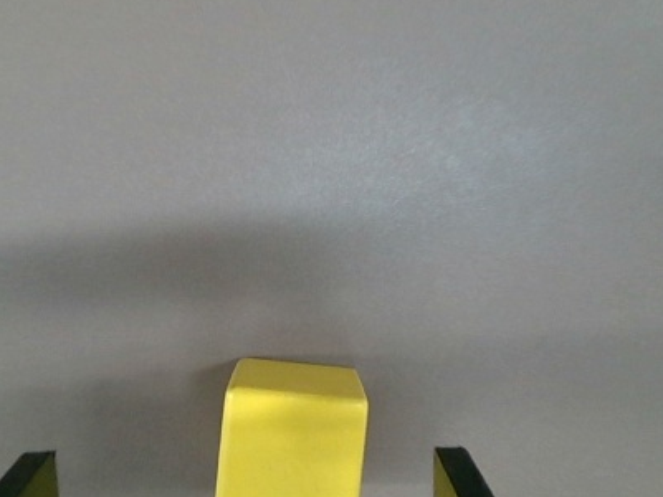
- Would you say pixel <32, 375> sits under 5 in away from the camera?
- no
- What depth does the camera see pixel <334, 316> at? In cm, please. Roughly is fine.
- Close to 27 cm.
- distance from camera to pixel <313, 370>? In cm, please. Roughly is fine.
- Its depth is about 26 cm.
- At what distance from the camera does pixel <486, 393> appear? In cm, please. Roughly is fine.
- About 27 cm.
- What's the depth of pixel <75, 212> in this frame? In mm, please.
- That's 260 mm.
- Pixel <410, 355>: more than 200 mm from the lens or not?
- yes
